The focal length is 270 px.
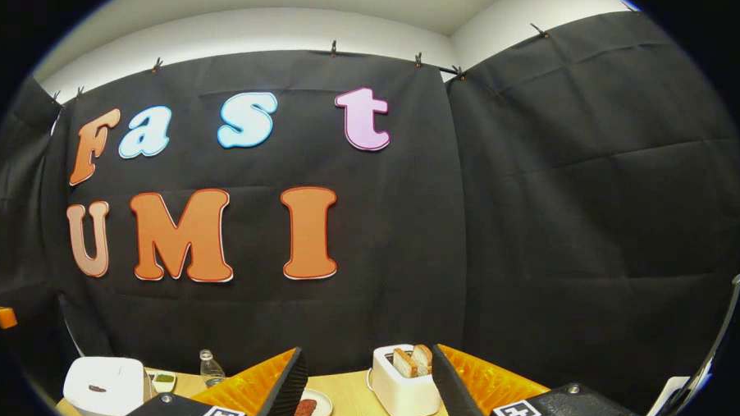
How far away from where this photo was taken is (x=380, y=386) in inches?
19.55

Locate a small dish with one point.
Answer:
[163, 381]

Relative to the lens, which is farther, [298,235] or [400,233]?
[400,233]

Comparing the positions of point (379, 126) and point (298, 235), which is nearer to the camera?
point (298, 235)

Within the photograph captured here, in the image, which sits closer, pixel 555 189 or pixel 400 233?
pixel 555 189

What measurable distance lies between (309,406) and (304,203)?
25.26 inches

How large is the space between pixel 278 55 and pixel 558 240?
1.135m

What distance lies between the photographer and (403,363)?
1.505ft

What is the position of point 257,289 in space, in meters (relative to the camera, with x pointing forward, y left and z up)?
(0.682, 0.330, -0.262)

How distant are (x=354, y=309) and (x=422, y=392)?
393 millimetres

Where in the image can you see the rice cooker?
(104,388)

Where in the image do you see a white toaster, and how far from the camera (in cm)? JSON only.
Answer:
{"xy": [404, 384], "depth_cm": 40.2}

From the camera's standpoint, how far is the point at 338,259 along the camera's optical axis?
29.86 inches

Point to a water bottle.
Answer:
(212, 368)

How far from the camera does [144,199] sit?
596mm

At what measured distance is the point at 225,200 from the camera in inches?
26.67

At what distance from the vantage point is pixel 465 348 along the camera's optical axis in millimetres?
763

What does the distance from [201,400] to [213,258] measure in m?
0.708

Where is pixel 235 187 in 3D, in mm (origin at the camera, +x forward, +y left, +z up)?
(693, 389, 76)

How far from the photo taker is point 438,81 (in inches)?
37.87

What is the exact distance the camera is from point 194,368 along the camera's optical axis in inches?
22.78
